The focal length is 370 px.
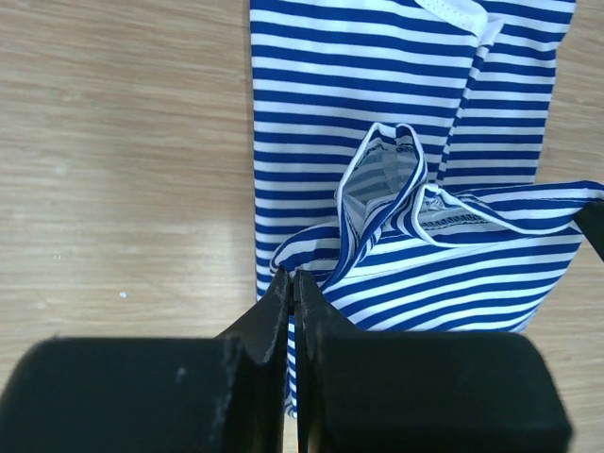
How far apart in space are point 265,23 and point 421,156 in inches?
3.66

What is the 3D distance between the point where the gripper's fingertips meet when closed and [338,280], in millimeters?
21

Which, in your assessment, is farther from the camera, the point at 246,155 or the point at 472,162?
the point at 472,162

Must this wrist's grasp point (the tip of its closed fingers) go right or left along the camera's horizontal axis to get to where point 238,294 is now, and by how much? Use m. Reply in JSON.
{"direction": "left", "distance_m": 0.035}

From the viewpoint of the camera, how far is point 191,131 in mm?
181

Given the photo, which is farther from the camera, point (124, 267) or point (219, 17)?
point (124, 267)

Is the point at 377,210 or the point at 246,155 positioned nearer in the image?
the point at 377,210

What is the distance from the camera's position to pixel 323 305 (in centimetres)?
10.0

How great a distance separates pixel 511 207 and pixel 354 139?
0.269 ft

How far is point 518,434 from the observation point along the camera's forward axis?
2.9 centimetres

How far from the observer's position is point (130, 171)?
181mm

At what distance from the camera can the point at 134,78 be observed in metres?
0.168

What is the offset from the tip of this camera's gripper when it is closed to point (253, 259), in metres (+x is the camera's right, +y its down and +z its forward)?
(-0.025, -0.001, 0.063)

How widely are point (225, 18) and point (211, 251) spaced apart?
4.56 inches

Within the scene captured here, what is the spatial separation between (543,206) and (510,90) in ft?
0.252

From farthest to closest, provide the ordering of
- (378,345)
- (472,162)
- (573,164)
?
(573,164)
(472,162)
(378,345)

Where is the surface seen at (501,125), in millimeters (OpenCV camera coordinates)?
(116, -60, 214)

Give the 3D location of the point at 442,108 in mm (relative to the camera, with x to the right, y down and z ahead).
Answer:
(75, -65, 199)

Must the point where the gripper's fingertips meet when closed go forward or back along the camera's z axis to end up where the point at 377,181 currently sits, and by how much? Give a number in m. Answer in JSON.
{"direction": "forward", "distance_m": 0.029}

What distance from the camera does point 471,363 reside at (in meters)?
0.033

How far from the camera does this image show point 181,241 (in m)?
0.199

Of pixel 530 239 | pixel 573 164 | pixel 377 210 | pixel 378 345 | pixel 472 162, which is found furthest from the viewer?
pixel 573 164

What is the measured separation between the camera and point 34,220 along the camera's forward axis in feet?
0.582

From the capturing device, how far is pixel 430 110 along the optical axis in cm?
19.8

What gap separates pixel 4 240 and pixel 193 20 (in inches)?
5.44

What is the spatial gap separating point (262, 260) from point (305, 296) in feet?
0.340

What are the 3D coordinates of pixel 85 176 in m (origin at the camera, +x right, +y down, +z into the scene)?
(-0.105, -0.025, 0.177)
